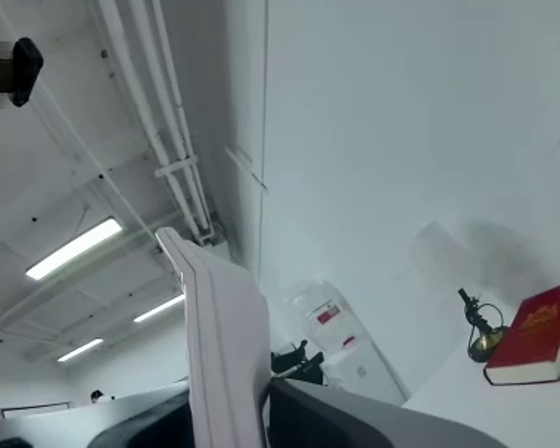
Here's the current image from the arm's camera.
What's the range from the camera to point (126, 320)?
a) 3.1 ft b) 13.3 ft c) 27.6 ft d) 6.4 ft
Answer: b) 13.3 ft
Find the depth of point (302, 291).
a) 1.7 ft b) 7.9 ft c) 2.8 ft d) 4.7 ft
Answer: d) 4.7 ft
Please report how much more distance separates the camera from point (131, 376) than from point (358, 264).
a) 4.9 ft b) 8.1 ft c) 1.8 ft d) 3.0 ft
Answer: b) 8.1 ft
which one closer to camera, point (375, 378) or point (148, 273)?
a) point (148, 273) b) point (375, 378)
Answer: b) point (375, 378)
